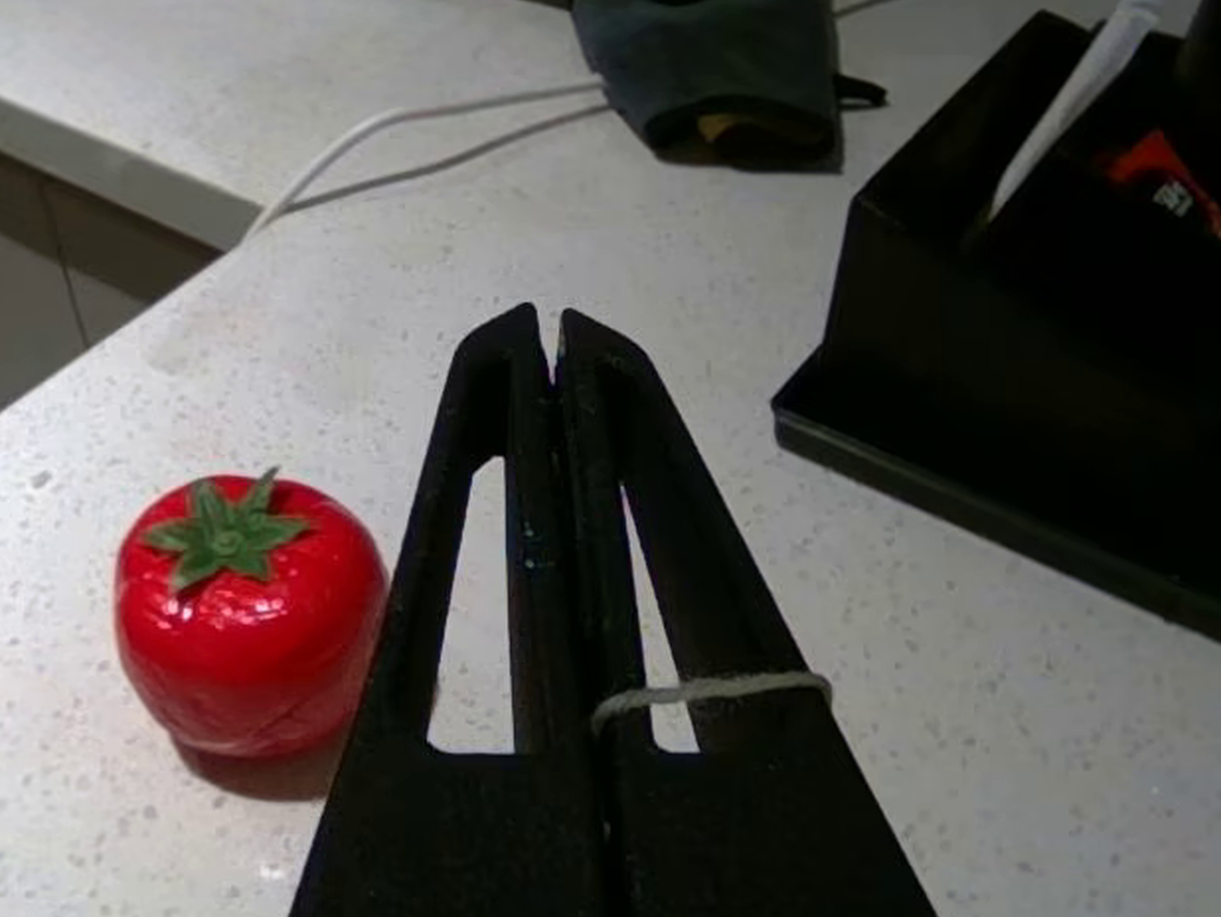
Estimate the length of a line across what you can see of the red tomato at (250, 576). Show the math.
Real size ≈ 7.3 cm
Edges: (250, 479), (250, 755)
Apparent size = 755 − 479 = 276 px
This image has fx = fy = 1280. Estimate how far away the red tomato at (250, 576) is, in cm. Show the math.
Depth = focal length × real size ÷ apparent size = 1280 × 7.3 ÷ 276 = 33.9 cm
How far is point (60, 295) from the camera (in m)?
0.789
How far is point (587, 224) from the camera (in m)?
0.547
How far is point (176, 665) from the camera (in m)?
0.325
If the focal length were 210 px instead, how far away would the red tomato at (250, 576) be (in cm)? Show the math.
Depth = focal length × real size ÷ apparent size = 210 × 7.3 ÷ 276 = 5.6 cm
